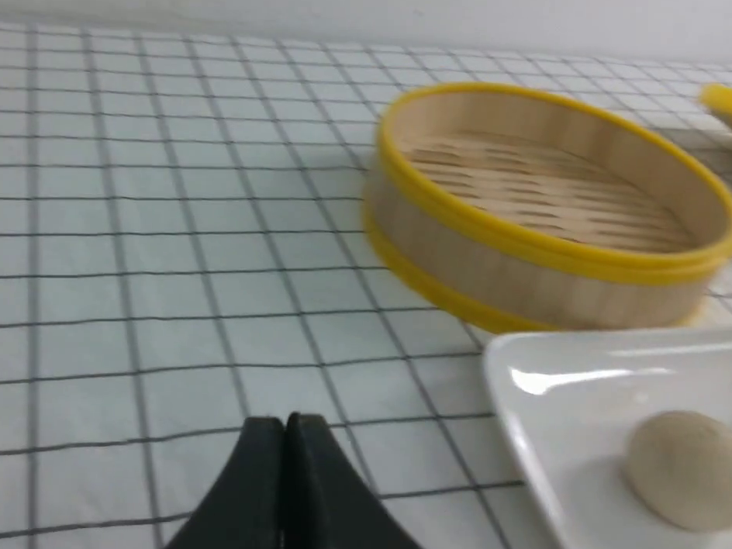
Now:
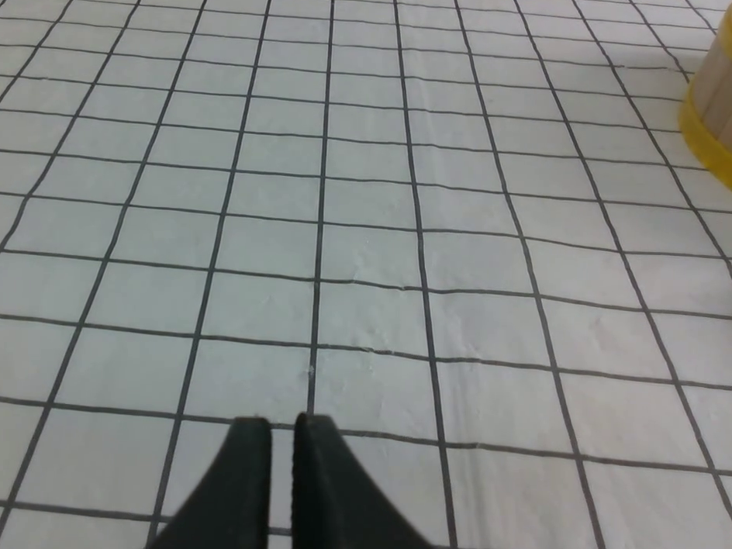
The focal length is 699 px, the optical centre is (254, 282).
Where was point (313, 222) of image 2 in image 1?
[21, 385]
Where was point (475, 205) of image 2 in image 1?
[188, 335]
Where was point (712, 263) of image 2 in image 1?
[396, 364]
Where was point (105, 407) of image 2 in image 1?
out of view
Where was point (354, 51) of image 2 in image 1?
[61, 172]
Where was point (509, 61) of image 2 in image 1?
[213, 172]
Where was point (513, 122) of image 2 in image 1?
[220, 238]
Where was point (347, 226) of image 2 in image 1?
[59, 383]
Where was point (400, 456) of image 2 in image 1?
out of view
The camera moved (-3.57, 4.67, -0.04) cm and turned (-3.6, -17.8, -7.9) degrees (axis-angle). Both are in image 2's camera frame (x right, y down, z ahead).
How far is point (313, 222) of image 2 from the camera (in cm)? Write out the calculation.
Match in image 1: (21, 385)
Lens distortion: small
Without the rotation = (21, 385) rotated by (3.6, 17.8, 7.9) degrees = (238, 320)
Shift in y = 320 - 222 = 98 px
Pixels from centre = 320 - 282 = 38 px
Depth = (focal length * move down - pixels from centre * move ahead) / shift = (699 * 4.67 - 38 * (-0.04)) / 98 = (3264.33 - (-1.52)) / 98 = 3265.85 / 98 = 33.3 cm
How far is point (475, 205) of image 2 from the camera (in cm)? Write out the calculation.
Match in image 1: (188, 335)
Lens distortion: small
Without the rotation = (188, 335) rotated by (3.6, 17.8, 7.9) degrees = (403, 297)
Shift in y = 297 - 205 = 92 px
Pixels from centre = 297 - 282 = 15 px
Depth = (focal length * move down - pixels from centre * move ahead) / shift = (699 * 4.67 - 15 * (-0.04)) / 92 = (3264.33 - (-0.6)) / 92 = 3264.93 / 92 = 35.5 cm
